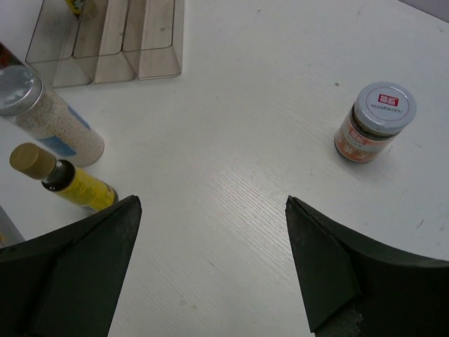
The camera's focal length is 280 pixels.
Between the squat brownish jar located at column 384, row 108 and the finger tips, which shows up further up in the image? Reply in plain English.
In the image, the squat brownish jar located at column 384, row 108 appears further up.
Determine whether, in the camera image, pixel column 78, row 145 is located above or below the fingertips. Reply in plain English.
In the camera image, pixel column 78, row 145 is above the fingertips.
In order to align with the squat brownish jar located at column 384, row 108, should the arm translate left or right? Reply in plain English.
Right, judging by the image.
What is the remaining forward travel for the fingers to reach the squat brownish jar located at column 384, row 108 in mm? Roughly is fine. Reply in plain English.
Around 158 mm to go.
